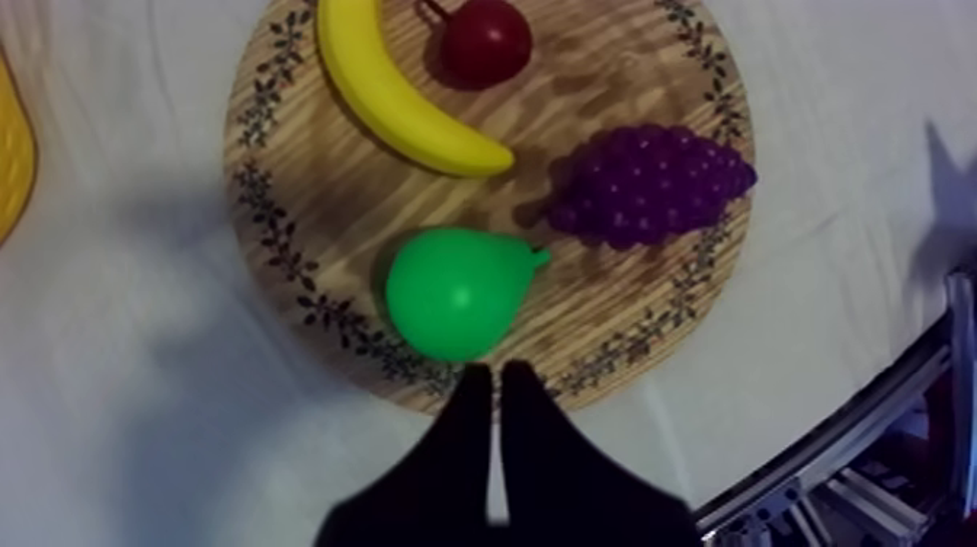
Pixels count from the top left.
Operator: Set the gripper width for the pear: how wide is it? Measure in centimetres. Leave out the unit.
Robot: 7.0
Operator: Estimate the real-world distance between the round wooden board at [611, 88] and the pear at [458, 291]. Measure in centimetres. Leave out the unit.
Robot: 16.9
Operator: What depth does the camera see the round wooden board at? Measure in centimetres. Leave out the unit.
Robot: 34.0
